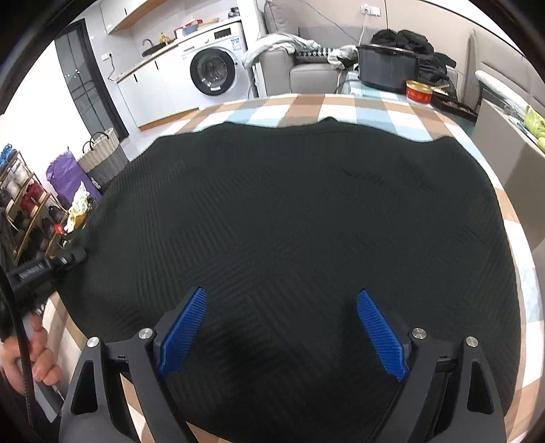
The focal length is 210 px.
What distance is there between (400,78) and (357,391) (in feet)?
3.397

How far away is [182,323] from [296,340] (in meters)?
0.065

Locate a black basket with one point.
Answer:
[388,68]

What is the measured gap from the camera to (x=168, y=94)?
1.880 m

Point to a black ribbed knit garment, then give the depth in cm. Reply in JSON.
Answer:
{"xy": [293, 218], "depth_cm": 16.7}

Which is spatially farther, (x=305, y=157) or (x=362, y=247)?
(x=305, y=157)

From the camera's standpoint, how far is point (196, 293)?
10.2 cm

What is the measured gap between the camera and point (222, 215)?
0.574ft

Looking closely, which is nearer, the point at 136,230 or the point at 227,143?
the point at 136,230

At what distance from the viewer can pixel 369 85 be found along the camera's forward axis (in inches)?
28.19

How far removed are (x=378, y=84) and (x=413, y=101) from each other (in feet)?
0.595

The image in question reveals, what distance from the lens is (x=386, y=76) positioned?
2.053ft

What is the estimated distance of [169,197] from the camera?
0.660 feet

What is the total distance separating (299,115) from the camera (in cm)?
33.1

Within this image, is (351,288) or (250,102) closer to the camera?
(351,288)

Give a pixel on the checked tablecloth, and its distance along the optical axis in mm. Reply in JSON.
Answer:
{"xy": [341, 102], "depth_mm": 357}

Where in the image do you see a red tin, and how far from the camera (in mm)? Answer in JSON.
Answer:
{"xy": [419, 92], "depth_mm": 543}

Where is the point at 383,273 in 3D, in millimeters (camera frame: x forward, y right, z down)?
(129, 71, 27)

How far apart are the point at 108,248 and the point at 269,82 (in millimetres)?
1711

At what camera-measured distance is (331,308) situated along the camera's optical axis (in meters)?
0.119

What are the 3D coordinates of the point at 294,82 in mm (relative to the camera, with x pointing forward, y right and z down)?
(1320, 119, -1184)
